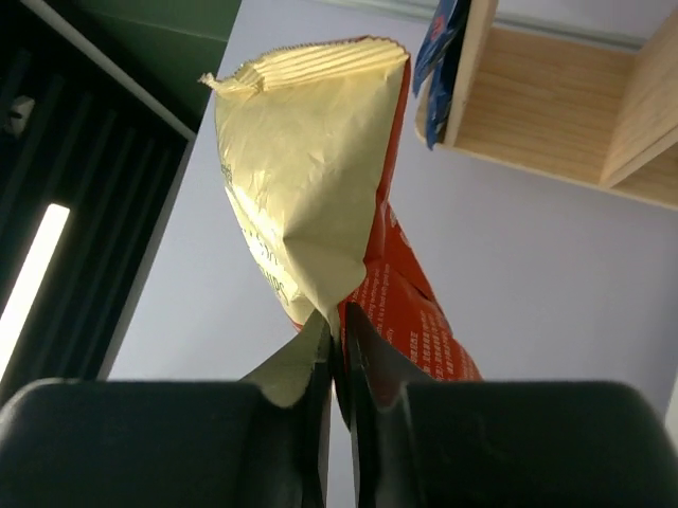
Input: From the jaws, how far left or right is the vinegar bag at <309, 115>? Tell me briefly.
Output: 0.8 centimeters to the left, approximately.
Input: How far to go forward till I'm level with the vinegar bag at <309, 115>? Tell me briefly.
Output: Looks like 2.7 centimeters.
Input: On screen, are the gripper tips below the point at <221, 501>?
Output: No.
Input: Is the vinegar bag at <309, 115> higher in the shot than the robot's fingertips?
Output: Yes.
